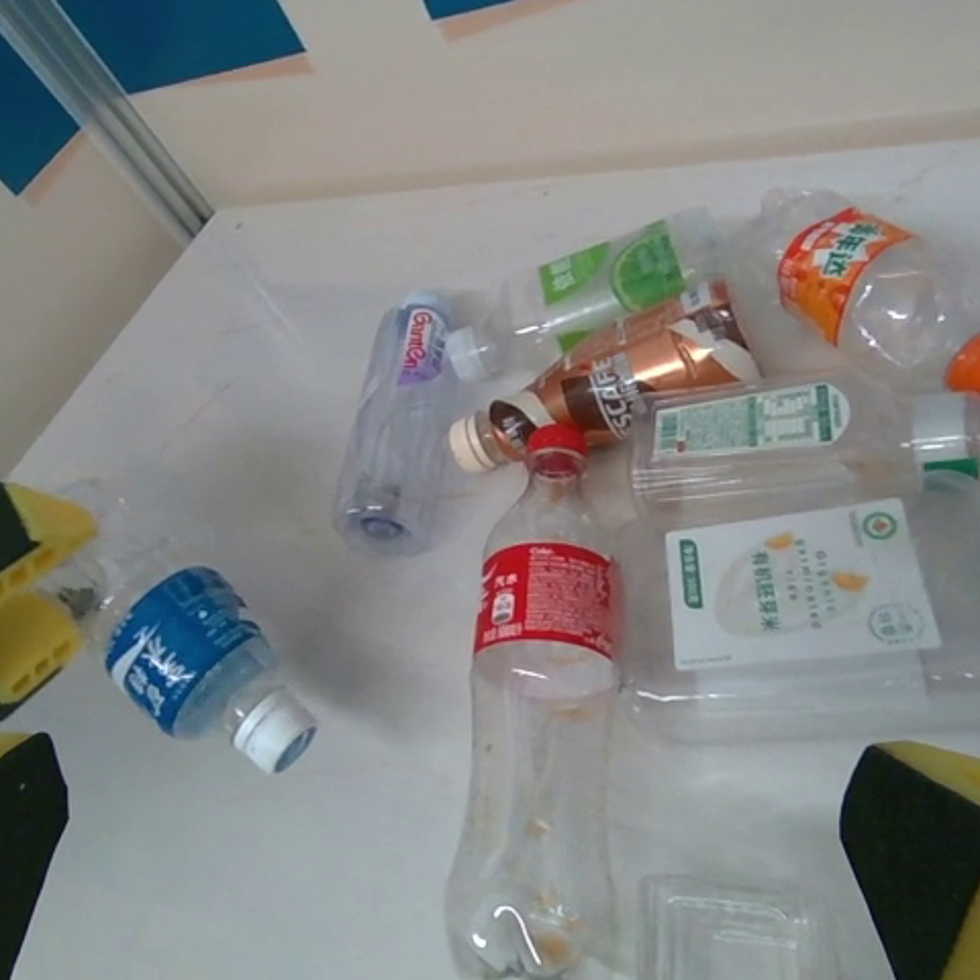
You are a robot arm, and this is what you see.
[request] If you trim the photo inward from its left edge, which gets cut off first, the blue-labelled bottle at 190,664 or the plastic bottles at 752,417?
[reply] The blue-labelled bottle
[request] Pushing the blue-labelled bottle at 190,664 rightward: does that bring it nearer the image centre?
[reply] Yes
